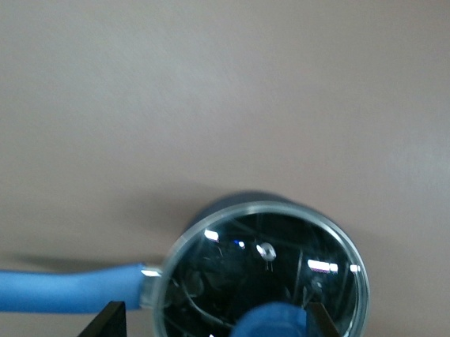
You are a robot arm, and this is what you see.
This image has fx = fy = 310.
Forward gap along the gripper's pointing direction between gripper tips and the handle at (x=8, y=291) (inches)?
Answer:
Still 2.3 inches.
How far across, left or right, is the handle from the jaws (inches)?
Answer:
My estimate is 6.2 inches left.
